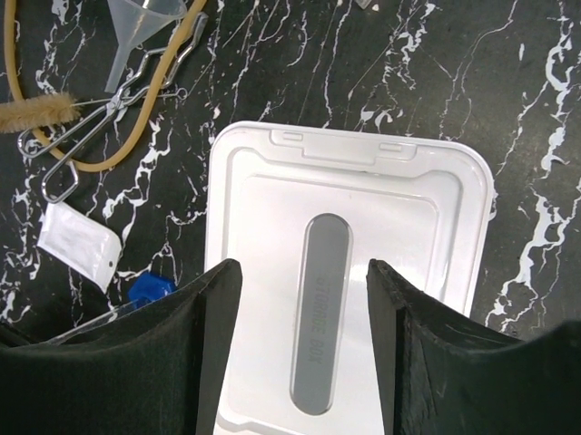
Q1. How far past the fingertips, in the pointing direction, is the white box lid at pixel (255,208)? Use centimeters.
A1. 12.7cm

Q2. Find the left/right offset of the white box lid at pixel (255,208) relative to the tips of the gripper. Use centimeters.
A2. Left by 4.3cm

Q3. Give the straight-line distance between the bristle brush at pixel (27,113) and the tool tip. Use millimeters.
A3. 347mm

